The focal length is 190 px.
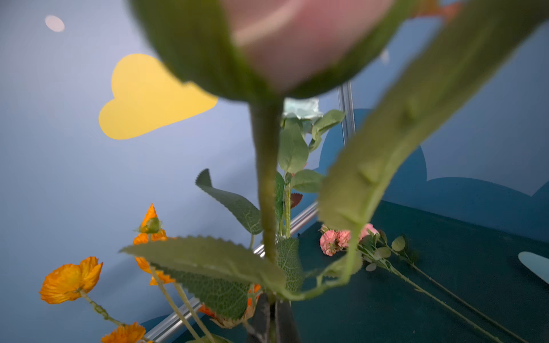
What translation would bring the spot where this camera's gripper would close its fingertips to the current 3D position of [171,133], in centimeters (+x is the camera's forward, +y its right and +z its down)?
(32.1, -21.6, -15.7)

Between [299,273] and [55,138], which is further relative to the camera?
[55,138]

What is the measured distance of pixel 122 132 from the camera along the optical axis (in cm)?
37.1

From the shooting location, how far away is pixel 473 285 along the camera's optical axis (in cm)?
41.6

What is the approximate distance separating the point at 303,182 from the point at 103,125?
1.288 feet

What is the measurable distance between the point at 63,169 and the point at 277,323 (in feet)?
1.51

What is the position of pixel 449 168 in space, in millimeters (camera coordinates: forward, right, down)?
(551, 515, -48)

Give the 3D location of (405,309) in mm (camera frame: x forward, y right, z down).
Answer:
(416, 293, 251)

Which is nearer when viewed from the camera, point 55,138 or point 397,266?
point 55,138

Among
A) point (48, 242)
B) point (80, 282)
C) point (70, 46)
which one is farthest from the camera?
point (48, 242)

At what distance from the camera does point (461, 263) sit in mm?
459

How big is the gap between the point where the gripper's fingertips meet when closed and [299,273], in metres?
0.02

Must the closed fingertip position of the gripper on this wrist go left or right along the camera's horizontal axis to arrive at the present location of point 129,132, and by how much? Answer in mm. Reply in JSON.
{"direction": "left", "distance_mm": 278}

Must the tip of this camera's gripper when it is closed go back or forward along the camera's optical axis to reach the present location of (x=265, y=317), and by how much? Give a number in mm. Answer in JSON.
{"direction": "back", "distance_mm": 20}

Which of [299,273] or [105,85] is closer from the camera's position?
[299,273]

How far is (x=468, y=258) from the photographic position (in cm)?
46.3

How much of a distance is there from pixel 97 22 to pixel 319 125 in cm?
41.1

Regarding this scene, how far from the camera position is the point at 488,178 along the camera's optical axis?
49.8 cm

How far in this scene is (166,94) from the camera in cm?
39.7

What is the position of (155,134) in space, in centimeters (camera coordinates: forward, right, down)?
(40.2, -24.0, -10.1)

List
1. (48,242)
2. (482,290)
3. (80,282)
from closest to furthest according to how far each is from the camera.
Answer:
(80,282) → (48,242) → (482,290)

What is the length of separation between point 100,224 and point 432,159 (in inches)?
33.81

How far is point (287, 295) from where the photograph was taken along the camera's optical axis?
0.283 ft

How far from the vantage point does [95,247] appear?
388 millimetres

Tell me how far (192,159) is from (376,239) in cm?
54.3

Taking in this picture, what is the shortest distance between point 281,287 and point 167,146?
42.3 cm

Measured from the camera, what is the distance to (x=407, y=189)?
664 mm
